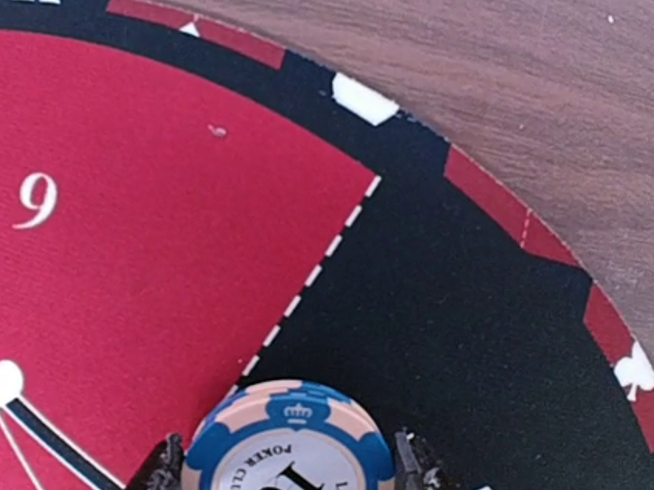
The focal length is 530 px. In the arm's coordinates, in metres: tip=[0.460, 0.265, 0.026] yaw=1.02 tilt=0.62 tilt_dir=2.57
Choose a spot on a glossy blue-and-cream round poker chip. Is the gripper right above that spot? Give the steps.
Glossy blue-and-cream round poker chip: at (288, 467)
Going straight down, the gripper lands at: (292, 464)
Gap right in the picture ≈ -0.002 m
Gap up in the picture ≈ 0.003 m
Picture right, in the arm's axes = (cos(yaw), sin(yaw)) = (cos(1.02), sin(1.02)) = (0.523, 0.852)
Picture up, in the arm's axes = (-sin(yaw), cos(yaw)) = (-0.852, 0.523)
Move = gap right * picture right + gap up * picture up = -0.002 * (0.523, 0.852) + 0.003 * (-0.852, 0.523) = (-0.004, 0.000) m
Target = tip + move = (0.460, 0.265) + (-0.004, 0.000) = (0.456, 0.265) m
Distance to move = sqrt((-0.004)^2 + 0.000^2) = 0.004 m
Lined up (within 0.02 m)? 0.004 < 0.02, so yes
